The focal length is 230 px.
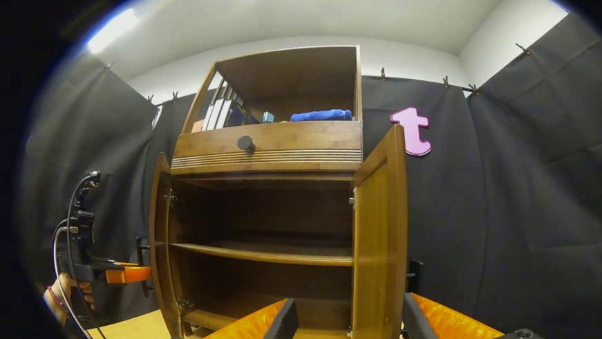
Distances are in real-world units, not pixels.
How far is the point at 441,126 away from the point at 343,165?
844 mm

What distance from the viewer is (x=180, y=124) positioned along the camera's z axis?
1.22 m

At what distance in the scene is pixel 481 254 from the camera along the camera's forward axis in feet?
2.33

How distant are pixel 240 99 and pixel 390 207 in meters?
1.09

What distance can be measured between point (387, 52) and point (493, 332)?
2.78 metres

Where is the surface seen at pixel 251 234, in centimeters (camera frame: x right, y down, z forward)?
(-22.1, 30.2, 89.2)

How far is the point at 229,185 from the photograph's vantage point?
0.71m

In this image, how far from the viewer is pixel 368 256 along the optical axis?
0.33m

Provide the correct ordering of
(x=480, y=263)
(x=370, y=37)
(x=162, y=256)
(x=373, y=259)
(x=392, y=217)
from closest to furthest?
(x=392, y=217) → (x=373, y=259) → (x=162, y=256) → (x=480, y=263) → (x=370, y=37)

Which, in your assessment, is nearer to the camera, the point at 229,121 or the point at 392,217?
the point at 392,217

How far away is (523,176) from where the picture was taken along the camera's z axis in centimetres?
59.2

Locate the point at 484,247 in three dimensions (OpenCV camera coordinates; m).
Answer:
(0.866, 0.393, 0.721)

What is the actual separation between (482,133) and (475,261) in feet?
2.64

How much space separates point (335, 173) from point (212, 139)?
1.265 feet

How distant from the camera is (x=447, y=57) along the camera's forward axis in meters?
2.01

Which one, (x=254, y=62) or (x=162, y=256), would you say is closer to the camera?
(x=162, y=256)

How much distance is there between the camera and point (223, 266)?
33.31 inches

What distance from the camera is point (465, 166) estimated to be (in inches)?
35.44

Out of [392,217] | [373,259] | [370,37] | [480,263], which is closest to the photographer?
[392,217]

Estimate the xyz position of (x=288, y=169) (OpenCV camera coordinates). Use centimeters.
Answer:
(-3.1, -0.1, 54.7)

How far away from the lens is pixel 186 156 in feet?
2.06

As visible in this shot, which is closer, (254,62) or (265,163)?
(265,163)

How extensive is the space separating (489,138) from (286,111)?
42.78 inches
